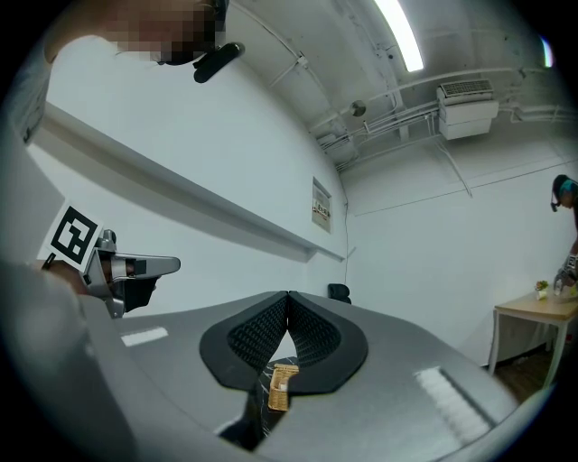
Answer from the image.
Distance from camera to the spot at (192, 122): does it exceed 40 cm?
yes
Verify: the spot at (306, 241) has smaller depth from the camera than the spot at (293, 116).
yes
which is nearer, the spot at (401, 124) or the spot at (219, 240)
the spot at (219, 240)
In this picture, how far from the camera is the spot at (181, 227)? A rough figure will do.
56 cm
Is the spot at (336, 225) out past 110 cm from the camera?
yes
